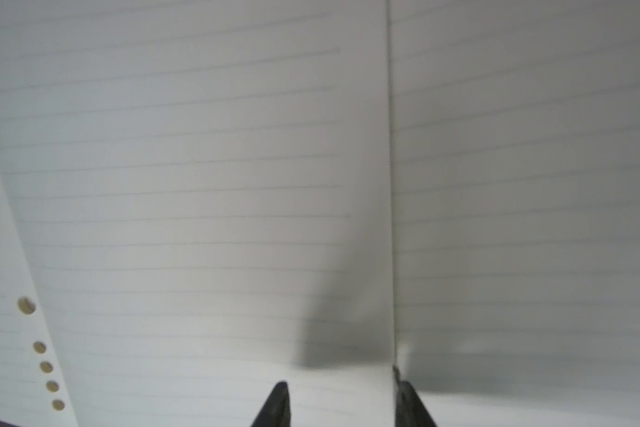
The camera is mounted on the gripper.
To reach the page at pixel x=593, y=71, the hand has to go right.
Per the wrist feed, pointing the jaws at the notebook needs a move up.
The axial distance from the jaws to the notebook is 3 cm.
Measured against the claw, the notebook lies left.
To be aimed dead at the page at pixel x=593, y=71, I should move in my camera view up.
